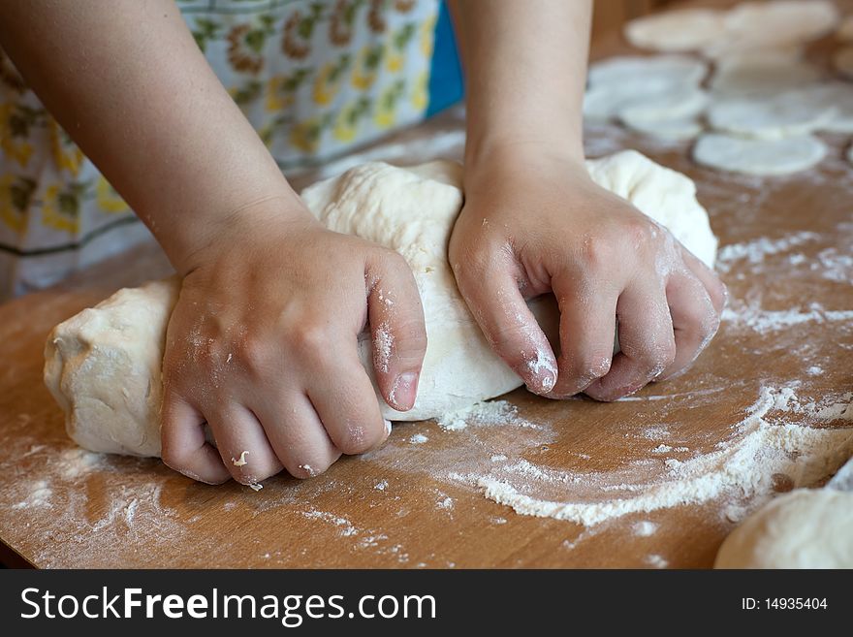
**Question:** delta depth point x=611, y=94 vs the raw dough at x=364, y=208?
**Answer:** 32.6 centimeters

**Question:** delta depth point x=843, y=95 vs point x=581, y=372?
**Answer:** 34.3 centimeters

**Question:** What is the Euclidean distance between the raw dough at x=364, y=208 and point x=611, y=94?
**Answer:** 38.5 centimeters

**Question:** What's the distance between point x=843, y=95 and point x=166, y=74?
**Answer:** 54.5 centimeters

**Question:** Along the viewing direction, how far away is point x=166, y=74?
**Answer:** 64.4 centimeters

